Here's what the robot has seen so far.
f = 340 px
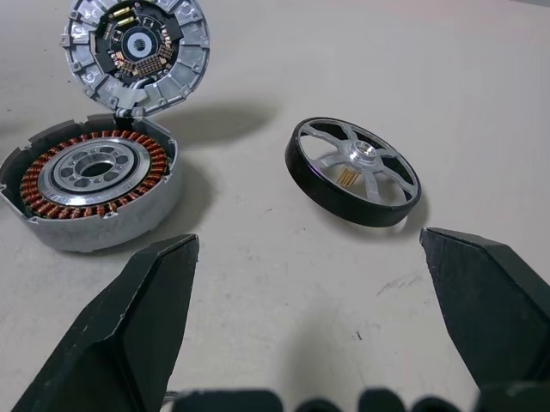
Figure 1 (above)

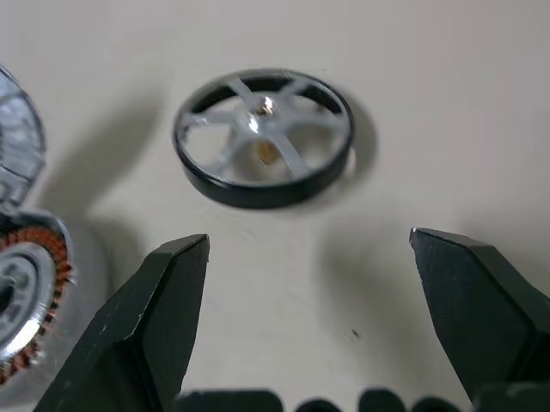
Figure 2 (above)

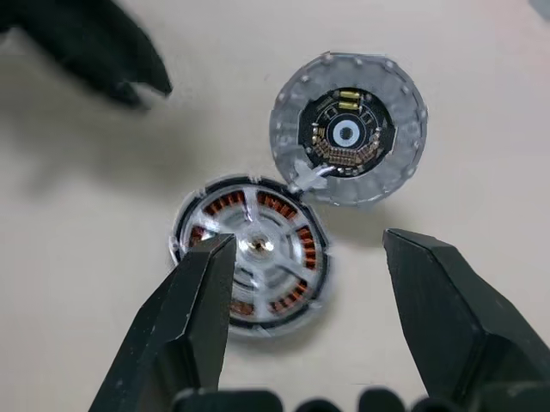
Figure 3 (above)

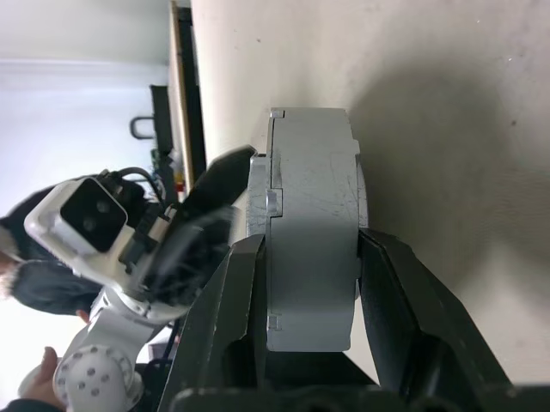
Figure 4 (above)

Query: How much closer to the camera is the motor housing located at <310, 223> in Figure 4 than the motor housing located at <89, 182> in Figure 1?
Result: 3.7 inches
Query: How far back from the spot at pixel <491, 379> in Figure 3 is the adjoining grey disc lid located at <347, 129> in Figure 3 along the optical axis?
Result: 5.0 inches
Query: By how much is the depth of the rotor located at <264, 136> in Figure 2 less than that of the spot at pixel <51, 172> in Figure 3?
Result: 2.0 inches
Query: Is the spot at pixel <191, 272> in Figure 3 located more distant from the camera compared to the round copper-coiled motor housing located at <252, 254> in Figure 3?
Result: No
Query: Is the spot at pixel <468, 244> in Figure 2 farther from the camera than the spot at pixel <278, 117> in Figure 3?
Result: No
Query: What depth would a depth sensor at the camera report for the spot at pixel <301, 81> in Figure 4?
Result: 8.7 inches
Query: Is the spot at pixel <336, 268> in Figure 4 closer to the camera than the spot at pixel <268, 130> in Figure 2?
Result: Yes
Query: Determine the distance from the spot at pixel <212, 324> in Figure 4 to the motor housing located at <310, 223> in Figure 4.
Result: 1.5 inches
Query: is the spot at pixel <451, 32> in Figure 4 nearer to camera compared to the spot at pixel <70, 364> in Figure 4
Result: Yes
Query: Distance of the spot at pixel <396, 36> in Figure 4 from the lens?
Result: 5.1 inches
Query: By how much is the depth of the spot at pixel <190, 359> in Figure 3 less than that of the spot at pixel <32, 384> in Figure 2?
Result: 3.4 inches
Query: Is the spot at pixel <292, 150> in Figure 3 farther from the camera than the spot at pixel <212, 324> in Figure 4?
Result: Yes
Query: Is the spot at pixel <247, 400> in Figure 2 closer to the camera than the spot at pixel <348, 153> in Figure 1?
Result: Yes
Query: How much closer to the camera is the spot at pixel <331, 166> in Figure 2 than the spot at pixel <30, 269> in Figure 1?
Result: 1.1 inches
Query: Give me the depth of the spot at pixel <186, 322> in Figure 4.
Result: 2.6 inches
